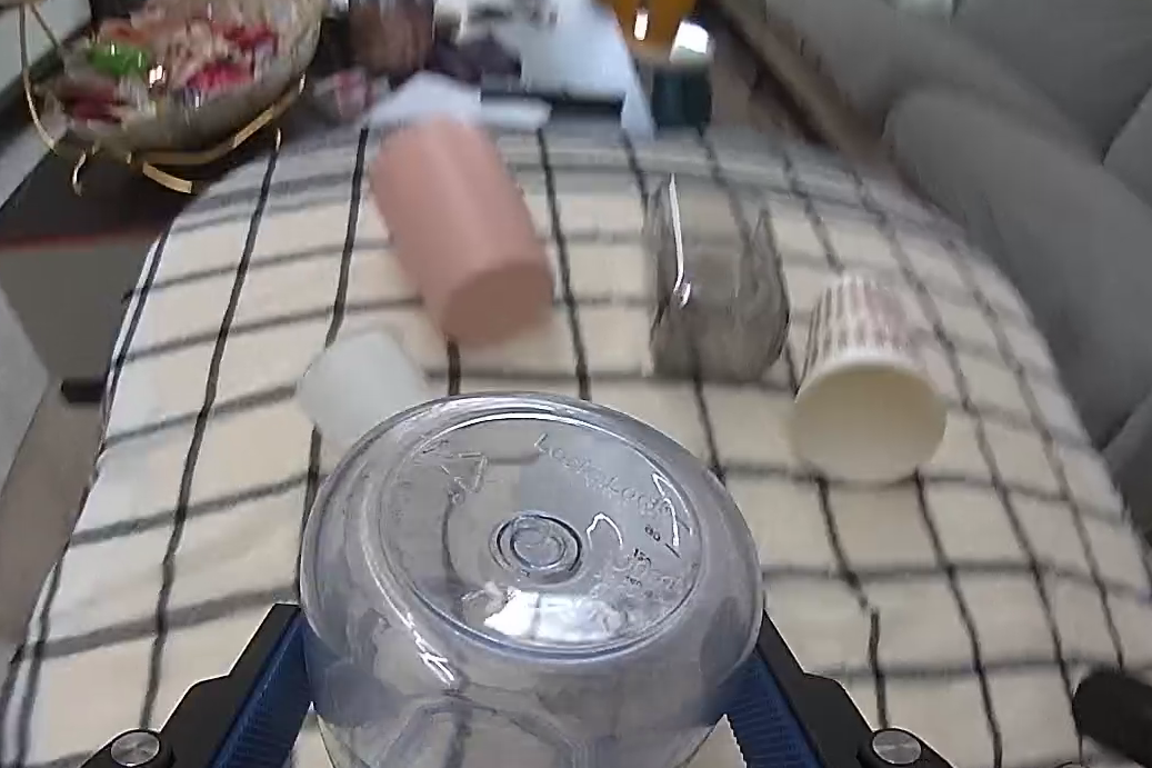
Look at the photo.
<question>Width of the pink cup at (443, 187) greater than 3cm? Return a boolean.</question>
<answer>true</answer>
